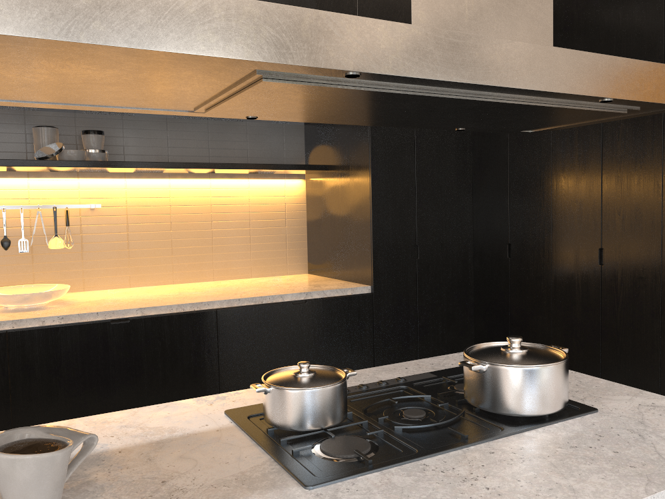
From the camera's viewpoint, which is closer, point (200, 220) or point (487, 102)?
point (487, 102)

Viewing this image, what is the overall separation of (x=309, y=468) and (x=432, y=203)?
10.5 feet

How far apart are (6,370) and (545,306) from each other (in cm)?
316

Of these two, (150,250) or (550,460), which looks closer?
(550,460)

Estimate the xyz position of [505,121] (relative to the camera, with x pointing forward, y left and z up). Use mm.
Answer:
(1544, -452, 335)

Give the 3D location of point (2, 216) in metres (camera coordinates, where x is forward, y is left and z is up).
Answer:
(3.84, 2.14, 0.22)

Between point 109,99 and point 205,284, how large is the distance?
10.7 feet

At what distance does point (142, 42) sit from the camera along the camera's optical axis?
2.68 ft

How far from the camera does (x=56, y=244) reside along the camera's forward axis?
398 centimetres

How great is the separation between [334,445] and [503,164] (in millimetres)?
3212

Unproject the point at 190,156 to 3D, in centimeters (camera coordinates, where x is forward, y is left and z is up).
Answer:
(440, 105, 69)

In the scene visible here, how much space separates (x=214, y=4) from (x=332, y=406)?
35.5 inches

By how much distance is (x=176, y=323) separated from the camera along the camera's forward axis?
3.40 meters

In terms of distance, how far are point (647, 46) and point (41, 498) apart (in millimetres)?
3384

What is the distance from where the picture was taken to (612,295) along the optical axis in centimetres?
340

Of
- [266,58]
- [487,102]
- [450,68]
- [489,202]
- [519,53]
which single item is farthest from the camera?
[489,202]

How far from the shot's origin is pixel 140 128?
422cm

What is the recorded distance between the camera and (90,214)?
13.4 feet

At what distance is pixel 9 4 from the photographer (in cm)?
74

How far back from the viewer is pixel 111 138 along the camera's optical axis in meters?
4.13

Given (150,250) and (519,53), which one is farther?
(150,250)

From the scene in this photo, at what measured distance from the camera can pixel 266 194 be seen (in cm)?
470

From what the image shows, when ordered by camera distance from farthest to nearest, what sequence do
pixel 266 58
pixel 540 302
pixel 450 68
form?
pixel 540 302
pixel 450 68
pixel 266 58
